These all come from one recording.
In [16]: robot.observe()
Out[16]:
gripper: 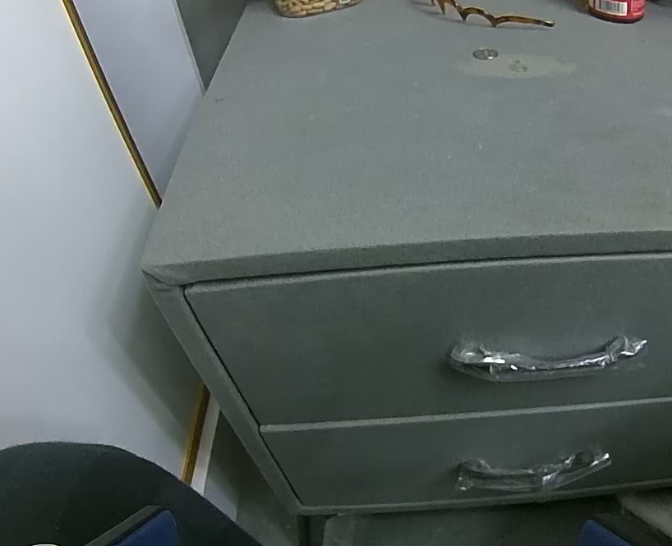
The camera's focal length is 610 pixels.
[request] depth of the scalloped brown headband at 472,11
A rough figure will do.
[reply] 52 centimetres
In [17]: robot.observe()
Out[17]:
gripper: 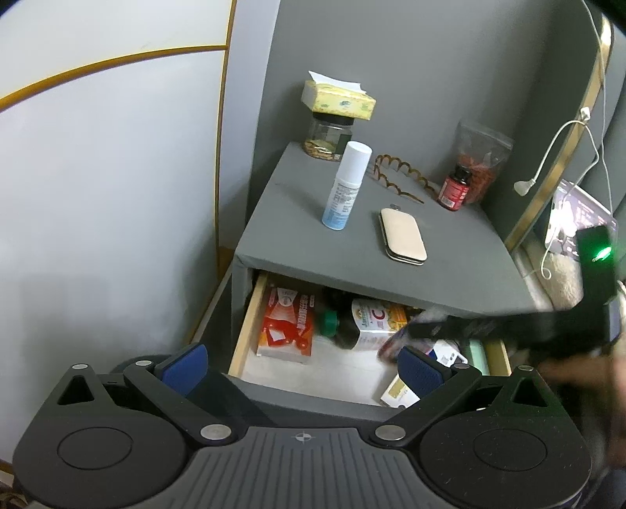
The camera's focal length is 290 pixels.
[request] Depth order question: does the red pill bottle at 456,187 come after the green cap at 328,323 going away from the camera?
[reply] yes
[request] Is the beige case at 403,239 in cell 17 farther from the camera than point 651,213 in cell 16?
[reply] yes
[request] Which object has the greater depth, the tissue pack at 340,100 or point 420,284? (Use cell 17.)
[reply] the tissue pack at 340,100
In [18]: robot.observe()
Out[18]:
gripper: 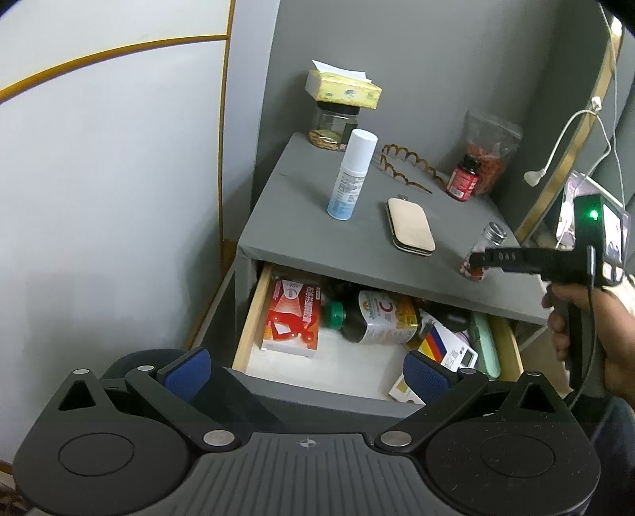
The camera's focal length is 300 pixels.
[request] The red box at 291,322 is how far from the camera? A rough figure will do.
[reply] 42 centimetres
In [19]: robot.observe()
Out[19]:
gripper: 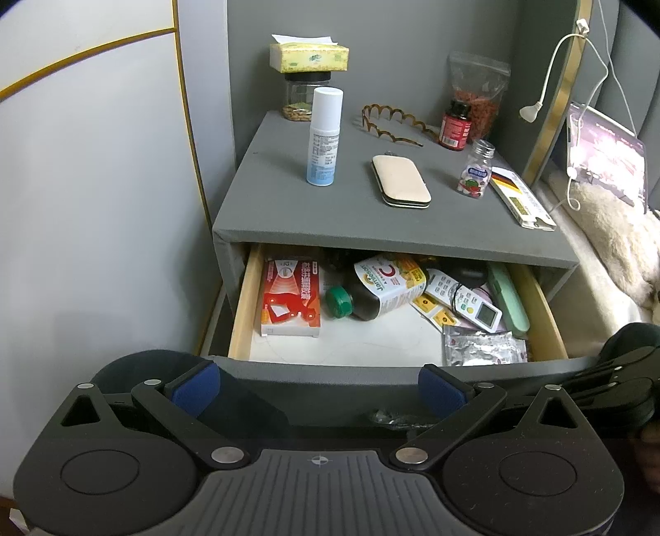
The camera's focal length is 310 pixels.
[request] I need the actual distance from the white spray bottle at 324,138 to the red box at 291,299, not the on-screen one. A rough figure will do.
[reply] 21 centimetres
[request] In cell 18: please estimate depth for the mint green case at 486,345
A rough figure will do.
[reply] 45 centimetres
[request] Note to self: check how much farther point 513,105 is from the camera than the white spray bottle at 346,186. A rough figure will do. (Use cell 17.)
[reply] 7 centimetres
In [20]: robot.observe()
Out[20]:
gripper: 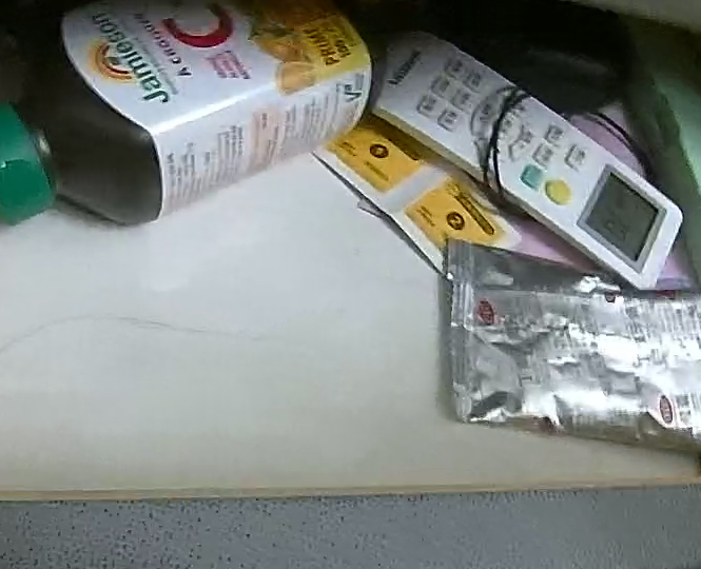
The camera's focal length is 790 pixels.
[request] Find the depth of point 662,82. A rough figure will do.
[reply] 31 centimetres
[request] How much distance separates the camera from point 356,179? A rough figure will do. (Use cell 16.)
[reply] 40 centimetres
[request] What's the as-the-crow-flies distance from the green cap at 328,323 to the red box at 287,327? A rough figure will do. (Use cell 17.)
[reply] 6 centimetres
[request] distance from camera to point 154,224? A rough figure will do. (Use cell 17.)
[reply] 38 centimetres
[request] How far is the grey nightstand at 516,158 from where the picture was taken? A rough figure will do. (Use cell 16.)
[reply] 39 centimetres
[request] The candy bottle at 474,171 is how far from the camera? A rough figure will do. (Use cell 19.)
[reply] 37 centimetres
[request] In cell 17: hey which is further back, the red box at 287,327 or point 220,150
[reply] point 220,150
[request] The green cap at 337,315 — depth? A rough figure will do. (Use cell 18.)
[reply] 43 centimetres
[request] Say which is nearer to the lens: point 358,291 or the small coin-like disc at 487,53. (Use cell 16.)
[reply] point 358,291
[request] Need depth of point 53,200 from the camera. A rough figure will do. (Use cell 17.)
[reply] 18 centimetres
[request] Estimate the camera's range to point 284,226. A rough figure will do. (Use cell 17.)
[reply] 41 centimetres
